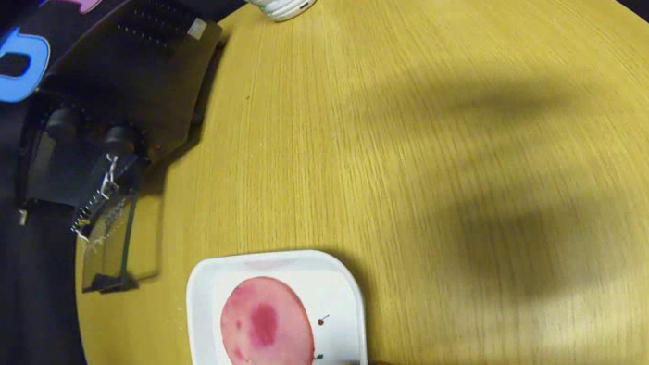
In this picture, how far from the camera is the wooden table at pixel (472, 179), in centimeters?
13.7cm

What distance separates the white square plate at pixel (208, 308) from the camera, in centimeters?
20.3cm

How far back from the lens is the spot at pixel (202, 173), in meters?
0.285m

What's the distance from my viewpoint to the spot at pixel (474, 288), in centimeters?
11.8cm

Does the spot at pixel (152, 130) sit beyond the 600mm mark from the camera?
no

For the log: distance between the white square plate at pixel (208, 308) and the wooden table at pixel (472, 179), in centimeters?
20.9cm

